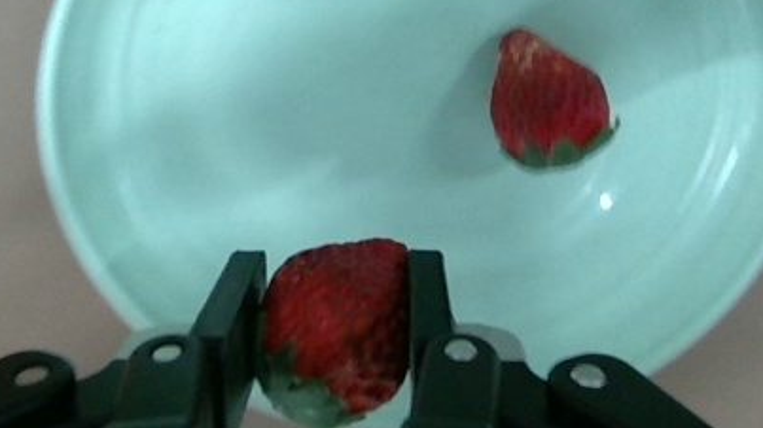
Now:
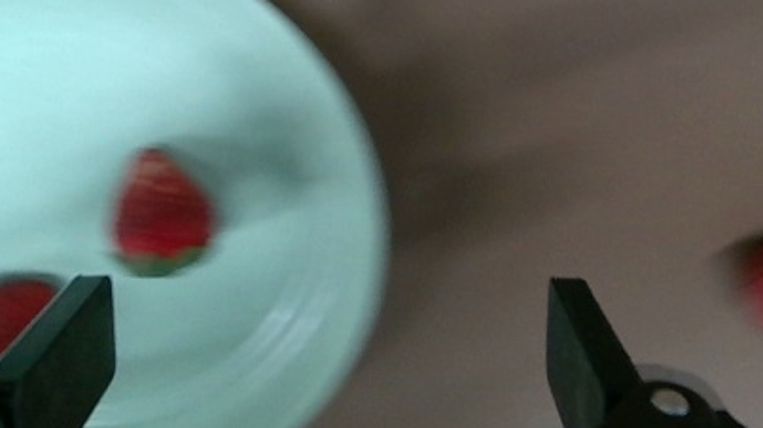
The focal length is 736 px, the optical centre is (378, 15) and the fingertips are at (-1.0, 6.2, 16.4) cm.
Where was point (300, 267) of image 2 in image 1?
[707, 131]
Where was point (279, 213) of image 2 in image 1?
[675, 74]
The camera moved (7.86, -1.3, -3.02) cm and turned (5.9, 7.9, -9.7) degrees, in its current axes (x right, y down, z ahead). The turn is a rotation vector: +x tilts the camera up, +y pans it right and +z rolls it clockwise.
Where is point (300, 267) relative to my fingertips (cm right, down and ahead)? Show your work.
Same point in image 1: (707, 131)
Lens distortion: small
Corrected for the turn = (707, 131) rotated by (-5.9, -7.9, 9.7) degrees = (569, 247)
Disparity in x = 569 - 300 = 269 px
Pixels from centre = 569 - 378 = 191 px
Depth = (focal length * move right - pixels from centre * move ahead) / disparity = (736 * 7.86 - 191 * (-3.02)) / 269 = (5784.96 - (-576.82)) / 269 = 6361.78 / 269 = 23.6 cm
Right of the camera = (x - centre x) * depth / focal length = (300 - 378) * 23.6 / 736 = -2.5 cm
Down from the camera = (y - centre y) * depth / focal length = (267 - 15) * 23.6 / 736 = 8.1 cm
From the fingertips = (right, down, depth) - fingertips = (-2.5, 8.1, 23.6) - (-1.0, 6.2, 16.4) = (-1.5, 1.9, 7.2) cm
Between the fingers? no
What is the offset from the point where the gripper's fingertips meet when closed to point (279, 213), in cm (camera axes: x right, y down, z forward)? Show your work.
Same point in image 1: (675, 74)
Lens distortion: small
Corrected for the turn = (675, 74) rotated by (-5.9, -7.9, 9.7) degrees = (547, 186)
Disparity in x = 547 - 279 = 268 px
Pixels from centre = 547 - 378 = 169 px
Depth = (focal length * move right - pixels from centre * move ahead) / disparity = (736 * 7.86 - 169 * (-3.02)) / 268 = (5784.96 - (-510.38)) / 268 = 6295.34 / 268 = 23.5 cm
Right of the camera = (x - centre x) * depth / focal length = (279 - 378) * 23.5 / 736 = -3.2 cm
Down from the camera = (y - centre y) * depth / focal length = (213 - 15) * 23.5 / 736 = 6.3 cm
From the fingertips = (right, down, depth) - fingertips = (-3.2, 6.3, 23.5) - (-1.0, 6.2, 16.4) = (-2.2, 0.1, 7.1) cm
Between the fingers? no
